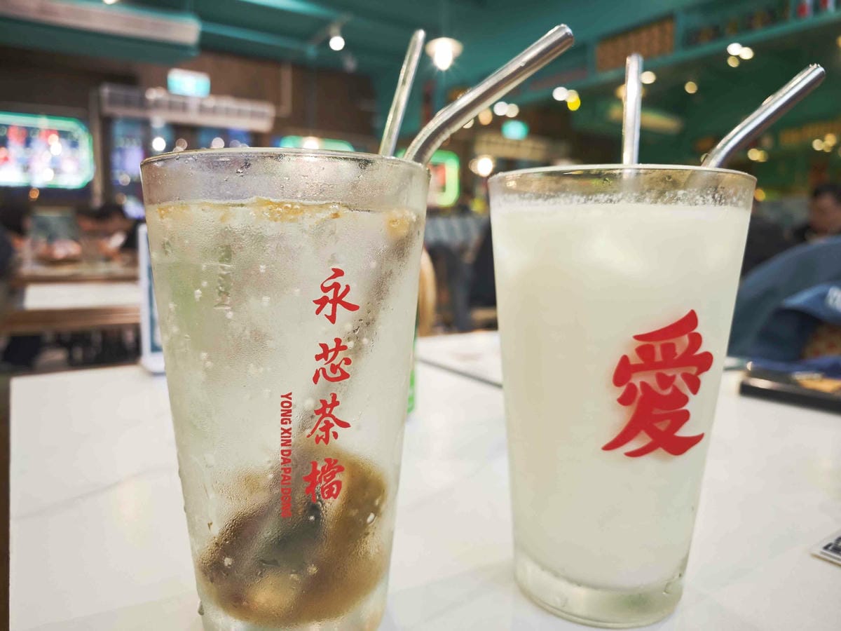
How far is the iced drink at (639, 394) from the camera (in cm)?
21.1
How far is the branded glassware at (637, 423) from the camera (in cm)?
21.1
